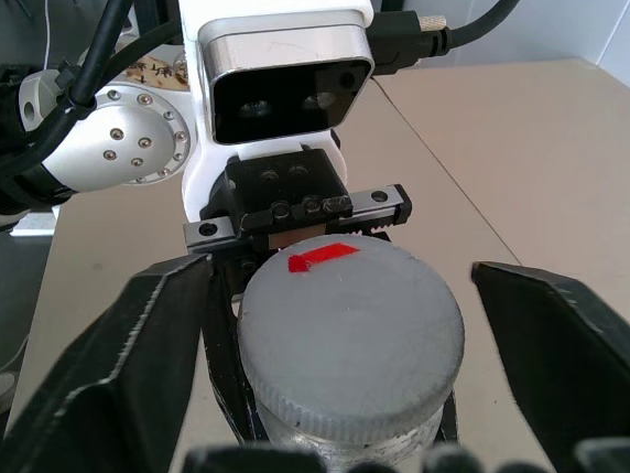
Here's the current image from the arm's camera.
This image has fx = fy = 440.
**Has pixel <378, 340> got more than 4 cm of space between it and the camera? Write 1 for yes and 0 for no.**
1

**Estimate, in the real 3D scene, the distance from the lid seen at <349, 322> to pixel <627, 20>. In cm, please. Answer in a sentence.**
In the real scene, the lid seen at <349, 322> and pixel <627, 20> are separated by 86.6 cm, point to point.

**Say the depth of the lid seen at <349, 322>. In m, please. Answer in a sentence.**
From the viewpoint of this photo, the lid seen at <349, 322> is 0.092 m away.

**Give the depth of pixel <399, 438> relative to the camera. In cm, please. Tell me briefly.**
Measured from the camera, pixel <399, 438> is 8.0 cm away.

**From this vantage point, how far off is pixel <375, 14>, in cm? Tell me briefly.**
Along the camera's viewing axis, pixel <375, 14> is 12.6 cm out.

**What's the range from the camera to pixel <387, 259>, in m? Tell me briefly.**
The camera sees pixel <387, 259> at a depth of 0.107 m.

